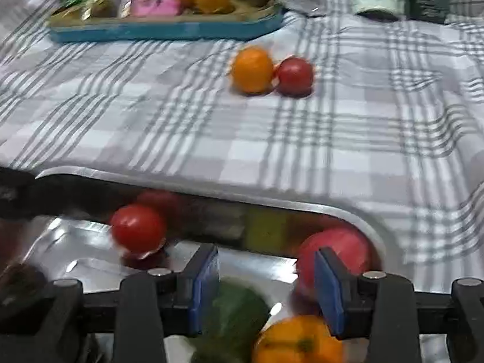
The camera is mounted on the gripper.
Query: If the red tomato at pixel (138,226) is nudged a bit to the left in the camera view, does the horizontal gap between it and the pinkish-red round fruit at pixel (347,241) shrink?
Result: no
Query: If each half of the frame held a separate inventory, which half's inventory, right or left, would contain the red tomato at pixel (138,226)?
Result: left
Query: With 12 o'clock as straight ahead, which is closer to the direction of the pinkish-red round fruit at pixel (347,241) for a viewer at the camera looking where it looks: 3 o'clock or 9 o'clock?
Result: 3 o'clock
